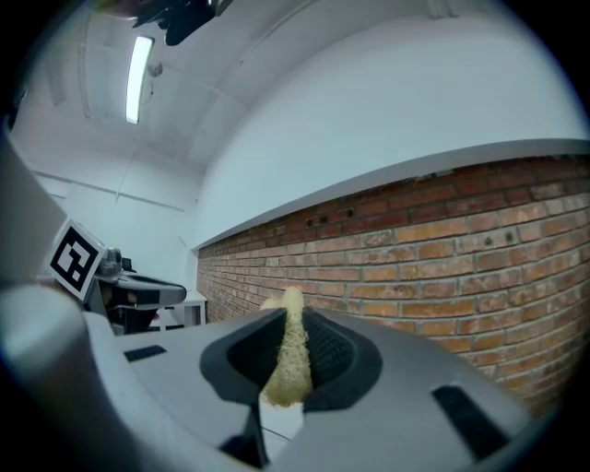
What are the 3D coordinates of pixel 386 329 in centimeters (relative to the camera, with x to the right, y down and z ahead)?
(5.3, 5.4, 6.4)

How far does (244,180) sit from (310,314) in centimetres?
97.2

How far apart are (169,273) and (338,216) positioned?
2584mm

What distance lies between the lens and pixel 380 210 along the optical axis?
0.44 metres

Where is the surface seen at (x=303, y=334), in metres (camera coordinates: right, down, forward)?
(0.006, 0.077, 0.098)

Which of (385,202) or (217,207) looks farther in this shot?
(217,207)

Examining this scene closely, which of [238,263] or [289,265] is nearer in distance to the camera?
[289,265]

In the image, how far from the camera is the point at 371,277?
42.4 centimetres

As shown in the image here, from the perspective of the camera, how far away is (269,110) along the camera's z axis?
0.92 metres

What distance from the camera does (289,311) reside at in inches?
4.26

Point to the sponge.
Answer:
(289, 355)

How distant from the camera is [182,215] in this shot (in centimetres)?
199.4

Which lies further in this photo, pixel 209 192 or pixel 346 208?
pixel 209 192

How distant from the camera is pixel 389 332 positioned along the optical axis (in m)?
0.06

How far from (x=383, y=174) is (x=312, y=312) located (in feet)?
1.40

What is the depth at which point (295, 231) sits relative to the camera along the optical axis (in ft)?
2.25

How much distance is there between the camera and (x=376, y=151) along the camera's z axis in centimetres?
33.5

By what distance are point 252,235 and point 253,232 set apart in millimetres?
26
